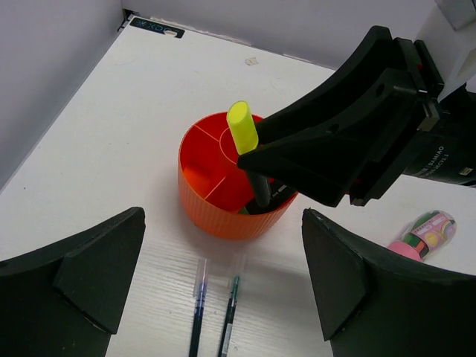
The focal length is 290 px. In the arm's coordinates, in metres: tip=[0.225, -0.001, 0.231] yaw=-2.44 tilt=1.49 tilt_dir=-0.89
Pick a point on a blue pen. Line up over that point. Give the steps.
Blue pen: pixel (202, 269)
Where the gripper would land: (188, 305)
Gap right in the image ≈ 0.013 m
Gap up in the image ≈ 0.042 m
Image right, in the arm's axes = (cos(yaw), sin(yaw)) = (cos(-2.44), sin(-2.44)) = (-0.764, -0.645)
Image up, in the arm's axes = (-sin(yaw), cos(yaw)) = (0.645, -0.764)
Move = gap right * image right + gap up * image up = 0.013 * (-0.764, -0.645) + 0.042 * (0.645, -0.764) = (0.017, -0.040) m
New position = tip + move = (0.225, -0.001) + (0.017, -0.040) = (0.242, -0.041) m
Distance to move = sqrt(0.017^2 + (-0.040)^2) = 0.043 m
Already lined up (within 0.02 m)? 0.043 >= 0.02, so no
